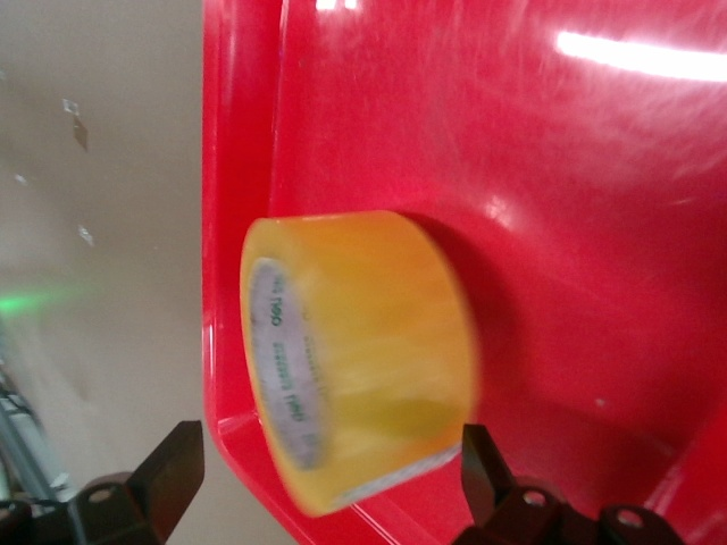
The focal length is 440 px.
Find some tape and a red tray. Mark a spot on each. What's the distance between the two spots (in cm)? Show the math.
Tape: pixel (359, 346), depth: about 13.0 cm
Red tray: pixel (561, 164), depth: about 14.4 cm
Difference across the image: about 8.8 cm
Depth difference = 14.4 - 13.0 = 1.4 cm
Total distance = sqrt(difference across the image^2 + depth difference^2) = sqrt(8.8^2 + 1.4^2) = 8.9 cm
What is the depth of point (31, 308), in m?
0.726
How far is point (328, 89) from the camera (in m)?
0.201
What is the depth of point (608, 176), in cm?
13.7
